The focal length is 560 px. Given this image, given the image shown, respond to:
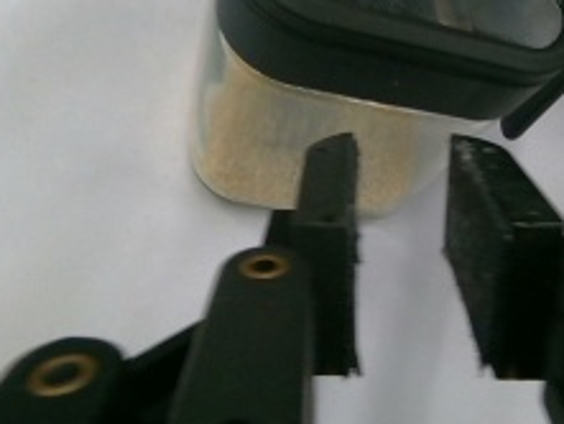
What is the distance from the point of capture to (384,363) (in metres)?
0.16

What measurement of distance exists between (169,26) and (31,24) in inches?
1.64

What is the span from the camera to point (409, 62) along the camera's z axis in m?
0.10

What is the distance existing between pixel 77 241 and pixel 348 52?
9.5 cm

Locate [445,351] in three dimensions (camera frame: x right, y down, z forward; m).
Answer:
(0.051, 0.043, 0.169)

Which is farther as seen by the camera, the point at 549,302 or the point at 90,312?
the point at 90,312

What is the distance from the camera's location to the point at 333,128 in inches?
5.08

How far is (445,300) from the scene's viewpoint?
17.6 cm

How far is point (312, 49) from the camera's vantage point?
10.3cm

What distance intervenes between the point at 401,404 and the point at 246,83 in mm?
102

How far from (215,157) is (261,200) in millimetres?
22

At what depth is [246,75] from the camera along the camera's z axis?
116mm

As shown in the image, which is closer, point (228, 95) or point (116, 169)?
point (228, 95)

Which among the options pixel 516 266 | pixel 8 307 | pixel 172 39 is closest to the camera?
pixel 516 266

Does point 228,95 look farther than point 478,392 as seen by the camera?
No

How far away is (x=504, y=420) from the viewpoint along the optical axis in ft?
0.54

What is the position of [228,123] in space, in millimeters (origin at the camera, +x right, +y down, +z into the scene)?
(-13, -22, 136)

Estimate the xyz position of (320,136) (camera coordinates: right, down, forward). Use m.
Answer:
(0.009, -0.018, 0.132)

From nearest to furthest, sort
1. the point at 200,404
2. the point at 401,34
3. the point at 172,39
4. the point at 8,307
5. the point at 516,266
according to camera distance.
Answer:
the point at 200,404
the point at 516,266
the point at 401,34
the point at 8,307
the point at 172,39

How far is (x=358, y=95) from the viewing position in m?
0.11

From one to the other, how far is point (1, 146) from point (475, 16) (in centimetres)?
13.2

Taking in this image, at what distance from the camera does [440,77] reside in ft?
0.35
